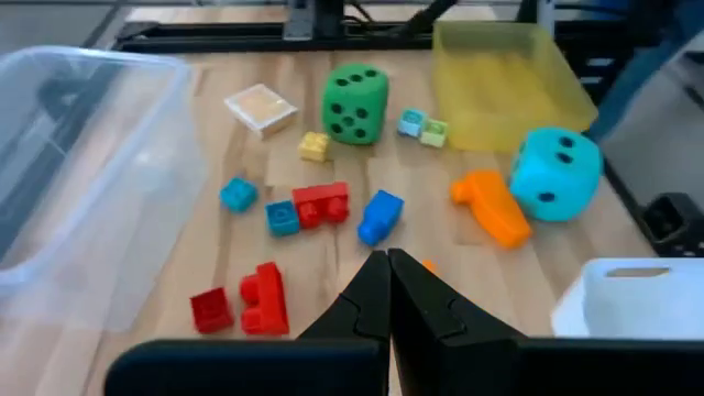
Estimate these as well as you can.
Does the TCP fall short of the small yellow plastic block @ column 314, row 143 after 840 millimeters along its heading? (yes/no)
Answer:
no
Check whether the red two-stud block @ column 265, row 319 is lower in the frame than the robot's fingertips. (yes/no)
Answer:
yes
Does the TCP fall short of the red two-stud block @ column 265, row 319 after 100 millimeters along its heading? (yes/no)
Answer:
yes
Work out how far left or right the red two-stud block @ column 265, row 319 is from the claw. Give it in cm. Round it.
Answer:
left by 9
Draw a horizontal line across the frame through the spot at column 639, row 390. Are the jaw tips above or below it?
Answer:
above
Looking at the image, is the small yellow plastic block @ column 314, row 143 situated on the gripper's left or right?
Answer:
left
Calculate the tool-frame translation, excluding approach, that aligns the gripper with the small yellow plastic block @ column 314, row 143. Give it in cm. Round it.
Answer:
left by 7; down by 3
